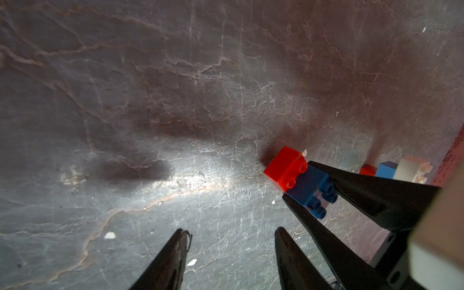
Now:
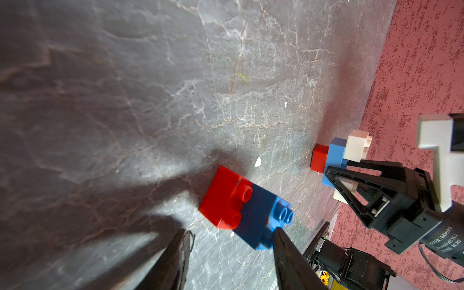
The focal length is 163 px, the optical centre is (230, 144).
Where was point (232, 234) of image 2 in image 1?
[274, 201]
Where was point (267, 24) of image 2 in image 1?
[329, 51]
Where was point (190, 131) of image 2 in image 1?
[264, 112]
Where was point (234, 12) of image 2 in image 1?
[306, 44]
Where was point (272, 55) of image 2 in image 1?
[330, 73]
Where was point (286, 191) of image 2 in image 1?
hidden
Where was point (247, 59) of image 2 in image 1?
[309, 73]
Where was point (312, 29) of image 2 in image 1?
[373, 56]
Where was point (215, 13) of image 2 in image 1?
[293, 45]
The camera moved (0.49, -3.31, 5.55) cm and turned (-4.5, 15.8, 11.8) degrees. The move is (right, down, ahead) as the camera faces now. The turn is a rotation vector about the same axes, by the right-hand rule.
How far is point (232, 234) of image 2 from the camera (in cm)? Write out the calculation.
In image 1: (274, 201)
Lens distortion: small, but non-square pixels can throw off triangulation
Depth by eye ≈ 14.3 cm
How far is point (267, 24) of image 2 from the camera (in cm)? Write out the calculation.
In image 1: (329, 51)
Lens distortion: small, but non-square pixels can throw off triangulation
Depth by eye ≈ 11.2 cm
